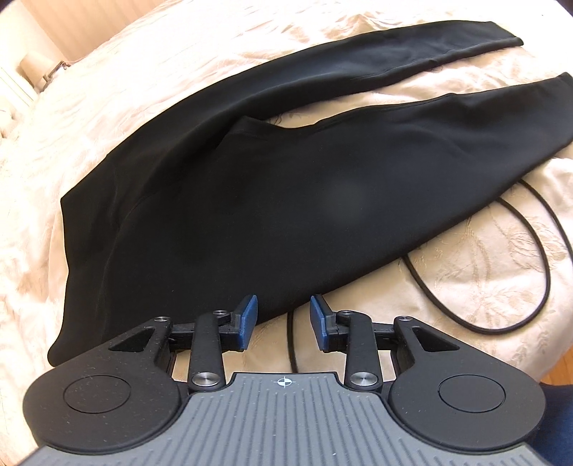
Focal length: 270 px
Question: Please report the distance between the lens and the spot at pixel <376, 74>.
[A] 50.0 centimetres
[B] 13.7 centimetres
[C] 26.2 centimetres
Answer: [C] 26.2 centimetres

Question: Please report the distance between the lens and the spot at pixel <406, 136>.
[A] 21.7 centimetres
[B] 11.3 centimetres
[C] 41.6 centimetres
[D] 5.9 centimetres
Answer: [A] 21.7 centimetres

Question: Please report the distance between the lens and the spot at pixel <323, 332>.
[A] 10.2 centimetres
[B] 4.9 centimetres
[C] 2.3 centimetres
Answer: [A] 10.2 centimetres

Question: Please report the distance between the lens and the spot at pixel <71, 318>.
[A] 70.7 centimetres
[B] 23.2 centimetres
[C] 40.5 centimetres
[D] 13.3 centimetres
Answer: [B] 23.2 centimetres

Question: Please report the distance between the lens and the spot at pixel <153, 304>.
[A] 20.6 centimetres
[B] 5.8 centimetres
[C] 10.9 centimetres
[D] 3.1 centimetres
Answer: [A] 20.6 centimetres

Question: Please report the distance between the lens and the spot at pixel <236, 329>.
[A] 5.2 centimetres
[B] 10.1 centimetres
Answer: [B] 10.1 centimetres

